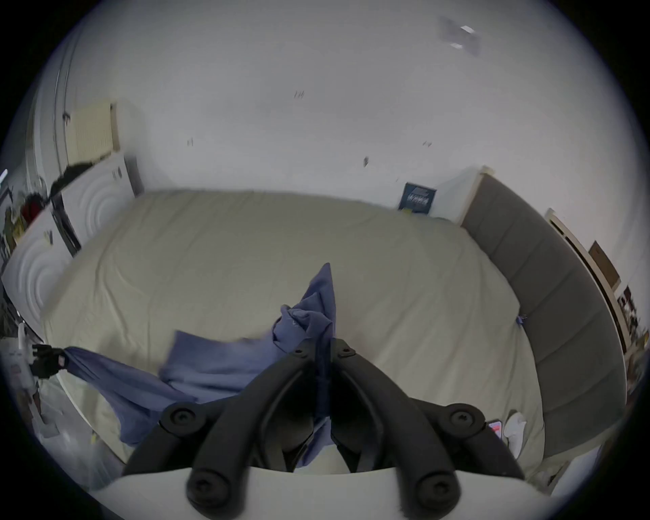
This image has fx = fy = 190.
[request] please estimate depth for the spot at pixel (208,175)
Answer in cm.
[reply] 90.6 centimetres
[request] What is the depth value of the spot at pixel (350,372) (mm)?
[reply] 73 millimetres
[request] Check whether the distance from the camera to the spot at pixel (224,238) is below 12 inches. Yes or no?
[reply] No
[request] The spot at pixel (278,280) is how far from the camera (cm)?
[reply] 47.4 centimetres
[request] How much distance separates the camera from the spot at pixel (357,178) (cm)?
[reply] 87.0 centimetres
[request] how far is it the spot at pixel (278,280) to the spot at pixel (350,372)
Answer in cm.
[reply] 42.1 centimetres
